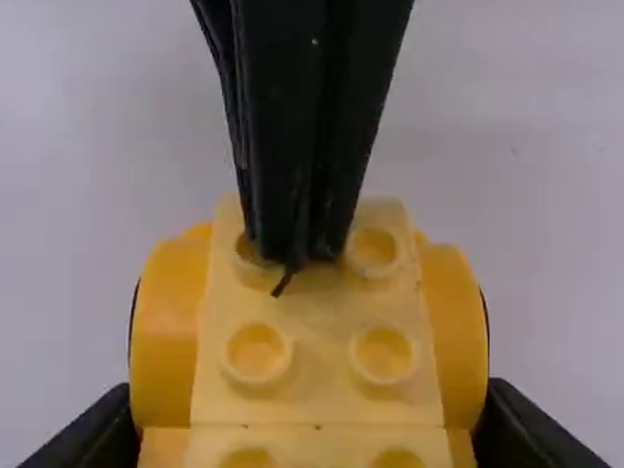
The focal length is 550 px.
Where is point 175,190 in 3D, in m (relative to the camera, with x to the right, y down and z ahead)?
(-0.035, -0.011, 0.141)

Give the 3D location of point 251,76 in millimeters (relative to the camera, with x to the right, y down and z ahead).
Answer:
(-7, -18, 60)

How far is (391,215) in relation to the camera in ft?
0.278

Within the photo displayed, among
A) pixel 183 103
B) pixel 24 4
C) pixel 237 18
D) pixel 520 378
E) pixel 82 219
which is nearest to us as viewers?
pixel 237 18

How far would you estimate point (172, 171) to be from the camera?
145 mm

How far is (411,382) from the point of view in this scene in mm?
70

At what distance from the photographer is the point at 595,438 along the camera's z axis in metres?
0.107

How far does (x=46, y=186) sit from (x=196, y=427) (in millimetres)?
98

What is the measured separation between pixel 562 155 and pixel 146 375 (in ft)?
0.432

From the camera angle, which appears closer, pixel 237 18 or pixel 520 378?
pixel 237 18

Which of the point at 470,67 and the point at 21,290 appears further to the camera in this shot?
the point at 470,67

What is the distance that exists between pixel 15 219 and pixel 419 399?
10.9cm

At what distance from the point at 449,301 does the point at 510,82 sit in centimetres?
12.2

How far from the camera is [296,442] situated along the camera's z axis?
6.6 centimetres

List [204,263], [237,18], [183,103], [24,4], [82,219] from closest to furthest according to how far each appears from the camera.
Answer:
[237,18], [204,263], [82,219], [183,103], [24,4]

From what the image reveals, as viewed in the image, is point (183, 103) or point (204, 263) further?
point (183, 103)

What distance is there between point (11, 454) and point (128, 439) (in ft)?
0.112

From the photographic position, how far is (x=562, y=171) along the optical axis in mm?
152

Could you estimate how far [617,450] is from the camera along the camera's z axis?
10.5cm

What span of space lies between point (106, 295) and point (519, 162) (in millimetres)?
115

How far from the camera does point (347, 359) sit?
0.071 metres

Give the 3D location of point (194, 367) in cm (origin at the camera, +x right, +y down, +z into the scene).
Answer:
(-1.6, 1.8, 7.6)

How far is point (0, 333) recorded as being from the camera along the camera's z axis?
0.375 feet
